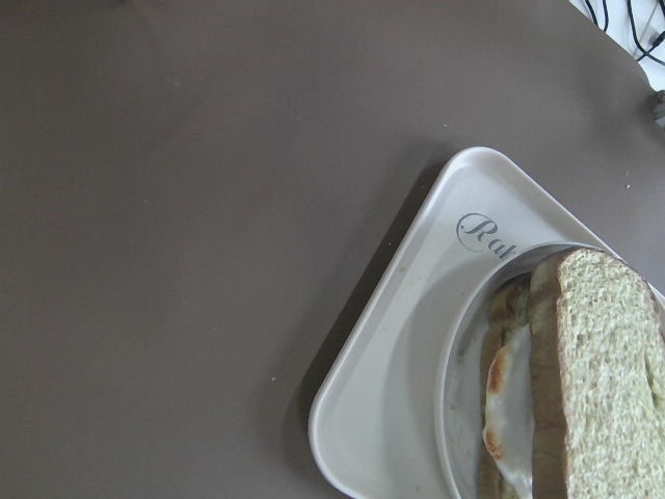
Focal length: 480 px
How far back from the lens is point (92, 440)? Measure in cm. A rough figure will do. 21 cm
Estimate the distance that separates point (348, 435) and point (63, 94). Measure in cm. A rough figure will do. 22 cm
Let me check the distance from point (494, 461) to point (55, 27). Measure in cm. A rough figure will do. 32 cm
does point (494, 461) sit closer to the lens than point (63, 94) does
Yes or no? no
